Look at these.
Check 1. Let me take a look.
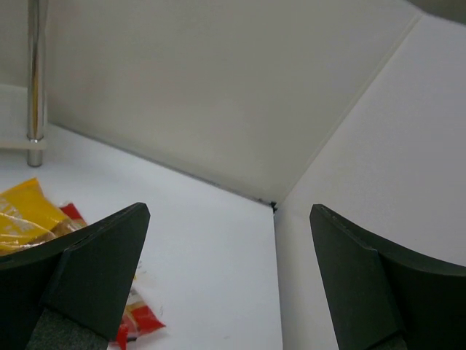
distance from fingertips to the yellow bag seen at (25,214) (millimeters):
417
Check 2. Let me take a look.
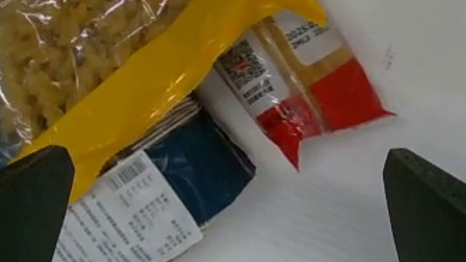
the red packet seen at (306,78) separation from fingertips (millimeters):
167
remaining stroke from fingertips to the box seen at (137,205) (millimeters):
58
